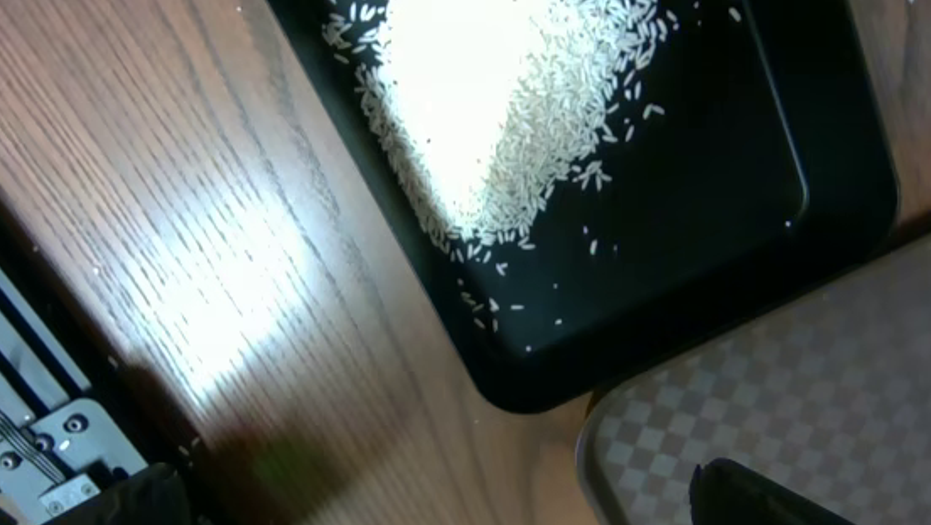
- gripper tip distance to the black tray seen at [744, 206]: 22.6 centimeters
